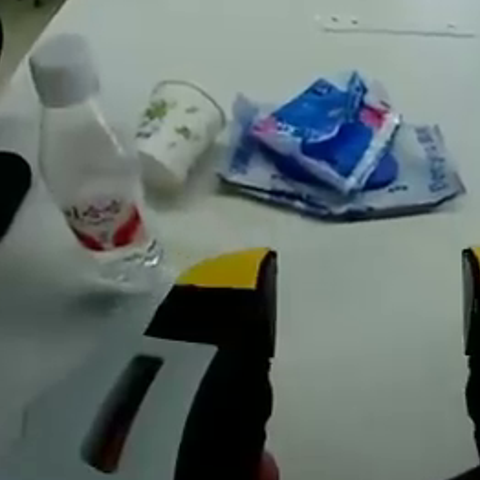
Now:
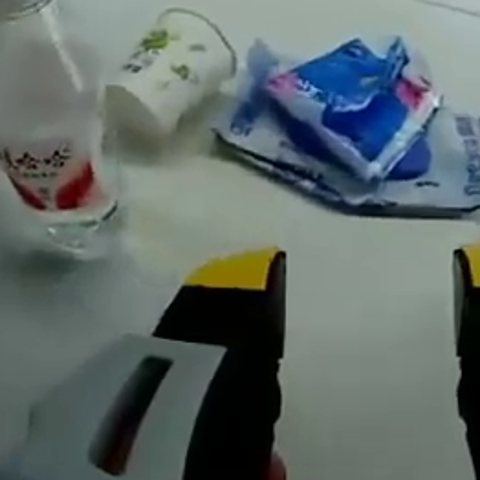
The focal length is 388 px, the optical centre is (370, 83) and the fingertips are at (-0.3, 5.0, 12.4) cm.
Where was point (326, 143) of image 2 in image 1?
[309, 169]
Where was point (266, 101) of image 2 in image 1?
[255, 144]
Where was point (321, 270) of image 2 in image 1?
[321, 269]
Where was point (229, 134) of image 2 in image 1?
[230, 175]
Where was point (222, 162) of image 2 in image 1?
[228, 198]
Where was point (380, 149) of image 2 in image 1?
[353, 166]
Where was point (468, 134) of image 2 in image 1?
[427, 142]
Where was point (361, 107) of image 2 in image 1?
[332, 135]
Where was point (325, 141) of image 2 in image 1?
[307, 168]
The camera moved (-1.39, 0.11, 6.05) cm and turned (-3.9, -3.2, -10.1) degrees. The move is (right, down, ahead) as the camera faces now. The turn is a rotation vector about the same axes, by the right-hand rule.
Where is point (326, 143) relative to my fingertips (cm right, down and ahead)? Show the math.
Match in image 1: (309, 169)
Lens distortion: too large to triangulate
Estimated depth ≈ 25.2 cm
Right of the camera = (x - centre x) · depth / focal length = (326 - 370) · 25.2 / 388 = -2.9 cm
Down from the camera = (y - centre y) · depth / focal length = (143 - 83) · 25.2 / 388 = 3.9 cm
From the fingertips = (right, down, depth) - fingertips = (-2.9, 3.9, 25.2) - (-0.3, 5.0, 12.4) = (-2.6, -1.1, 12.8) cm
Is that point where the fingertips would close? no
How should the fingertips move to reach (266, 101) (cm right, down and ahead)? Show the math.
Match in image 1: (255, 144)
Lens distortion: small
Without the rotation = (255, 144) rotated by (3.9, 3.2, 10.1) degrees = (272, 98)
Shift in x = 272 - 266 = 6 px, too small to triangulate
Estimated depth ≈ 27.4 cm
Right of the camera ≈ -7.5 cm
Down from the camera ≈ 1.4 cm
From the fingertips = (right, down, depth) - fingertips = (-7.5, 1.4, 27.4) - (-0.3, 5.0, 12.4) = (-7.2, -3.6, 15.0) cm
Is that point where the fingertips would close? no
